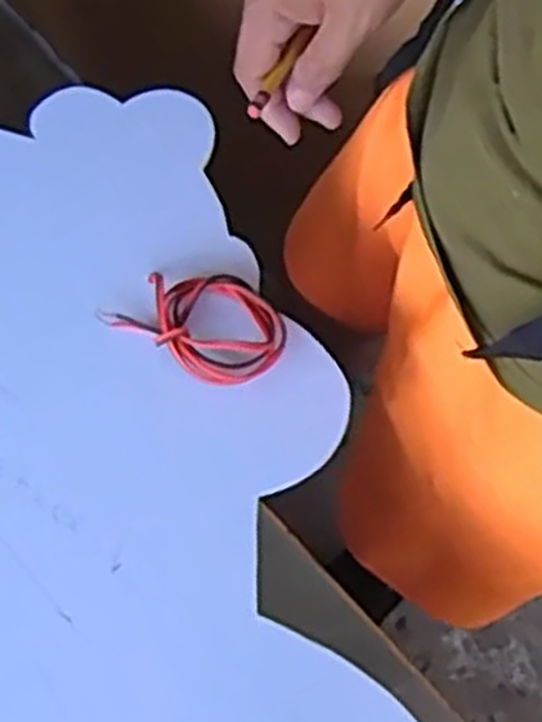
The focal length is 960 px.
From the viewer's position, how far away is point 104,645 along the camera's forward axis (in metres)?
0.517

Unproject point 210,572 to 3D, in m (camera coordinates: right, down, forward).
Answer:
(-0.035, 0.118, 0.544)

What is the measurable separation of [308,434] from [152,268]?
150 millimetres

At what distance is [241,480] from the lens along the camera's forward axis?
569 millimetres

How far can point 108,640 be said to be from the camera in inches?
20.41

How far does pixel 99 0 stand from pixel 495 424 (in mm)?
993

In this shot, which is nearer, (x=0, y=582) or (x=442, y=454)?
(x=0, y=582)

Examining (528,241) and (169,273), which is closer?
(528,241)

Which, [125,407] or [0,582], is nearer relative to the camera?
[0,582]

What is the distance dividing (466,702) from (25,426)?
3.043 feet

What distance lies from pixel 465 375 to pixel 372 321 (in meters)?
0.233

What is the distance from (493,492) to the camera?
2.018 feet

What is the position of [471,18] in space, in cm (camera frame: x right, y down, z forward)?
(12.0, -20.6, 58.3)

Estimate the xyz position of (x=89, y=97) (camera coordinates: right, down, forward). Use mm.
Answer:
(-130, -189, 673)

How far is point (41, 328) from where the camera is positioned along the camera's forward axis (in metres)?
0.594

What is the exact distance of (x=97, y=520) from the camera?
21.42 inches

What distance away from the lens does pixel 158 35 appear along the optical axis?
131.8cm

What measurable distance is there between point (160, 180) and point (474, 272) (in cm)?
23.3

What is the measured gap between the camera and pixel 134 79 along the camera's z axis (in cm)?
141.0

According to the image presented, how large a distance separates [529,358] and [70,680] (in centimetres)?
29.3

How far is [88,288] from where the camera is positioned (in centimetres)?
61.1
